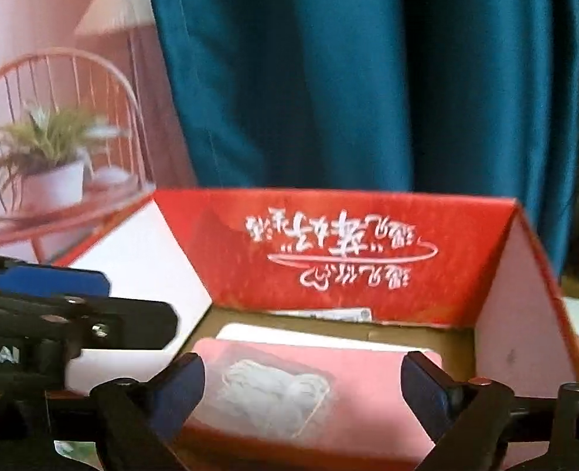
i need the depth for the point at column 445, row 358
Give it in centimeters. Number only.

31.7

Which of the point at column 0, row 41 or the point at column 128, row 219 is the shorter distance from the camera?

point at column 128, row 219

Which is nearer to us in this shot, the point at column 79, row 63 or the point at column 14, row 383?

point at column 14, row 383

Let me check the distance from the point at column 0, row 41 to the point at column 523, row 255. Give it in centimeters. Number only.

94.2

